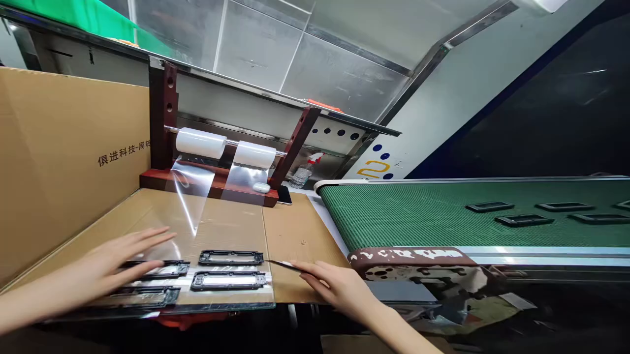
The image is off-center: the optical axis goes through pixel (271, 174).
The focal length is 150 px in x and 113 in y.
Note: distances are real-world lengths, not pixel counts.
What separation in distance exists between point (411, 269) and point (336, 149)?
0.57 metres

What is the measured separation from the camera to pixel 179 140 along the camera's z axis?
39.6 centimetres

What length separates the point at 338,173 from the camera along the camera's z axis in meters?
0.75

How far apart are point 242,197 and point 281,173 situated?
0.15 meters

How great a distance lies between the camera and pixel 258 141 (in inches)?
29.87

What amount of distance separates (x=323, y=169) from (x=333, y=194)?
0.827 ft

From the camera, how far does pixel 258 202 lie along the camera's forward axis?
17.78 inches

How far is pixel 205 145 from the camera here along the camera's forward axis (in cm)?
41.4

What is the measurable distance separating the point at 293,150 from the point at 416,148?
690 mm

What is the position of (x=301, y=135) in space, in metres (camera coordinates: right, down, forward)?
(0.083, -0.142, 0.420)

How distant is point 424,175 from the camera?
855 mm

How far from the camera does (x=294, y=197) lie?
0.62 metres

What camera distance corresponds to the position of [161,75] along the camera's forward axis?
31.7 cm

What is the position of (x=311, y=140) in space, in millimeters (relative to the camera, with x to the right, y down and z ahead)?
(177, -201, 671)

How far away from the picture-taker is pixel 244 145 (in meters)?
0.43

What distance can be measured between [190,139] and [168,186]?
17.1 centimetres

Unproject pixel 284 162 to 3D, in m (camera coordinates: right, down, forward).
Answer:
(0.040, -0.048, 0.466)

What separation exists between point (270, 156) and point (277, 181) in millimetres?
118
